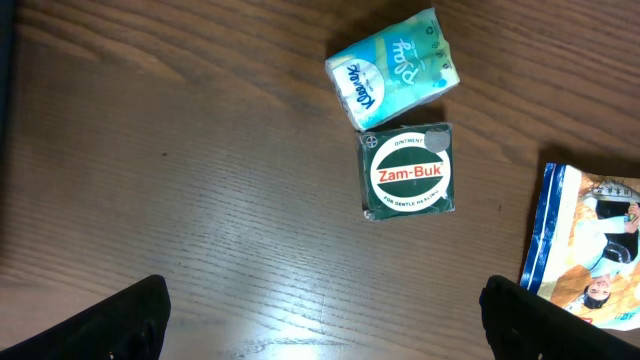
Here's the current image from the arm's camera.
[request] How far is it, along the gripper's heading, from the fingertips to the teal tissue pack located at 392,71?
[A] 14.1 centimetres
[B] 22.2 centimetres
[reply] A
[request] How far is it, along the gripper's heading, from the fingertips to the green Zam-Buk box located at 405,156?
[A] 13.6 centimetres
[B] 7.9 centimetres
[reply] A
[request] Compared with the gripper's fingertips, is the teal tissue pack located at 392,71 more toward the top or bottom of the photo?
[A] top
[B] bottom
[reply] A
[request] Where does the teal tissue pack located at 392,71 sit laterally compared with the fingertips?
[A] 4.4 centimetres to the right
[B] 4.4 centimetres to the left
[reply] A
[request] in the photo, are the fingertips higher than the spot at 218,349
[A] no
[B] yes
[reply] B
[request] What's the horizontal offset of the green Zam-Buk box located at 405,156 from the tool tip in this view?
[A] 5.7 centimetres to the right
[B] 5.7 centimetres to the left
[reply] A
